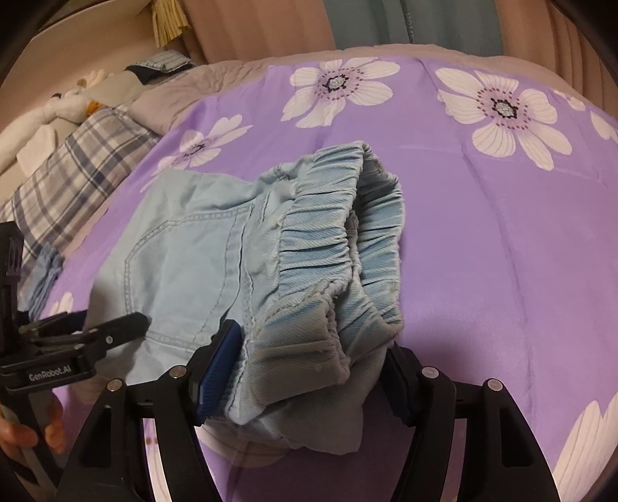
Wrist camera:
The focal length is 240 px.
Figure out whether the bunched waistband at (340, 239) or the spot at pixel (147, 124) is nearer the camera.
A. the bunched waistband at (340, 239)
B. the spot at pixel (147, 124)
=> A
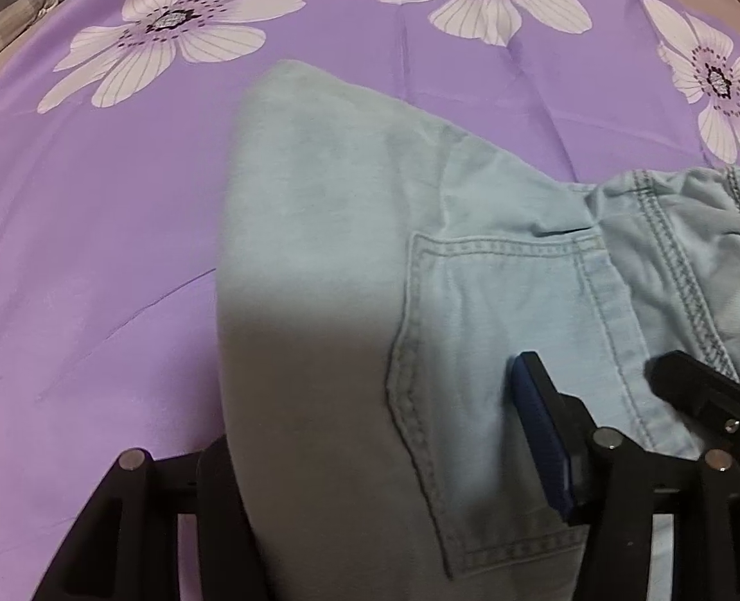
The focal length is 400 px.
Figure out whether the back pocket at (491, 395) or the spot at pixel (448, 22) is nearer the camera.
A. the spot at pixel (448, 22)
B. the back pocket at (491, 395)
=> B
